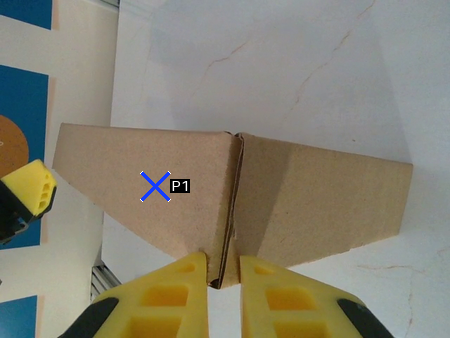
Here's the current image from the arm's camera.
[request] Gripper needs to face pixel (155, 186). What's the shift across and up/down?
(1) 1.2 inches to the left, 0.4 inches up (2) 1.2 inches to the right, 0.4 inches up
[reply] (1) 1.2 inches to the left, 0.4 inches up
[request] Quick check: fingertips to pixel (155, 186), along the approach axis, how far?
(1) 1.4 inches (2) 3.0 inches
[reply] (1) 1.4 inches
